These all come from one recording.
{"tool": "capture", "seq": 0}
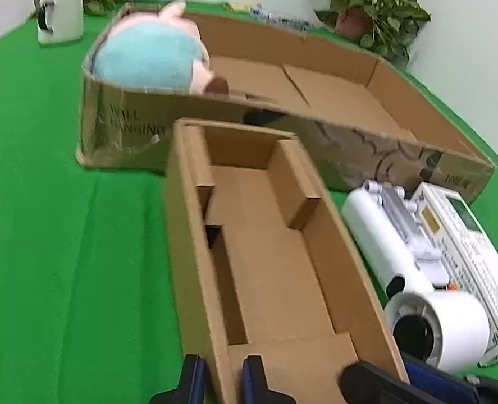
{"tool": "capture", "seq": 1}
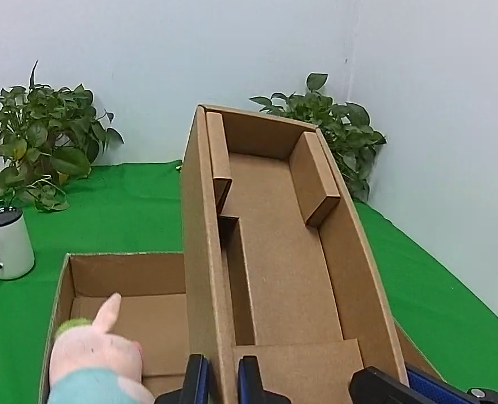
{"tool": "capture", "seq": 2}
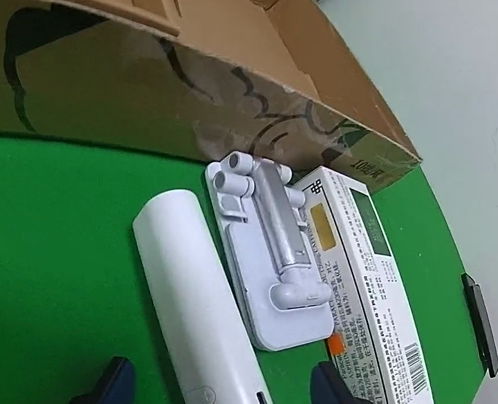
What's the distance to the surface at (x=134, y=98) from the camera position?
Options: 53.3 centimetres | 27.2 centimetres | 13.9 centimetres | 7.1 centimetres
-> 13.9 centimetres
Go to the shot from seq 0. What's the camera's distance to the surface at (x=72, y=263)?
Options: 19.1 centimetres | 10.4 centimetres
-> 19.1 centimetres
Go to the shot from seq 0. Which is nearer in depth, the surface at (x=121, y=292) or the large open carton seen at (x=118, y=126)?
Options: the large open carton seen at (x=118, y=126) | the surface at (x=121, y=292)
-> the surface at (x=121, y=292)
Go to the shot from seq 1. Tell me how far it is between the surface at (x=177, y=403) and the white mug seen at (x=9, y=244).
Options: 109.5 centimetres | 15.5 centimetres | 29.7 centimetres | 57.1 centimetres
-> 57.1 centimetres
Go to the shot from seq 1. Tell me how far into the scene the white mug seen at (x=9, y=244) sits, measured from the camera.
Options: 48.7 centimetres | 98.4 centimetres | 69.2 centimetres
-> 48.7 centimetres
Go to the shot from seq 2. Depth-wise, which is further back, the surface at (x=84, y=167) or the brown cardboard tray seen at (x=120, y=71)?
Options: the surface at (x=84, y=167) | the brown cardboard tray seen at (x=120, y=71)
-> the surface at (x=84, y=167)
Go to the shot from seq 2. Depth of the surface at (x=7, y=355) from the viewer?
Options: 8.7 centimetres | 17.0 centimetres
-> 8.7 centimetres
